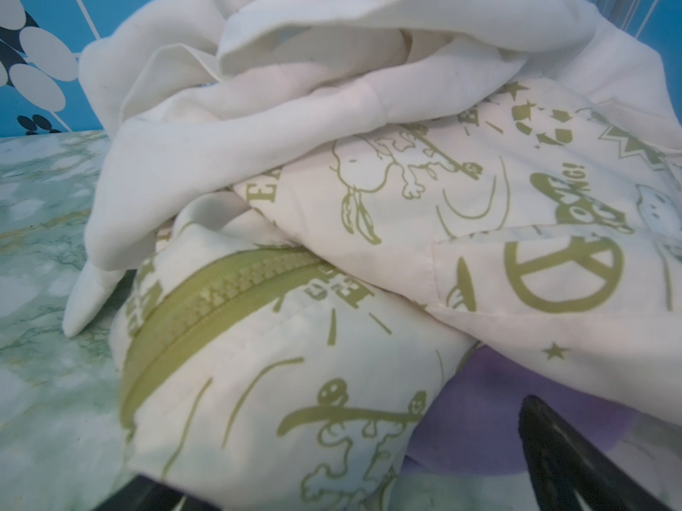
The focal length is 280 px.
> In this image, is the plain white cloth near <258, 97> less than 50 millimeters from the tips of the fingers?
No
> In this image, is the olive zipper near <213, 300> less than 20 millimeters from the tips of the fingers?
No
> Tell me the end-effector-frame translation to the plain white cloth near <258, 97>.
Left: 43 millimeters, up: 87 millimeters, forward: 57 millimeters
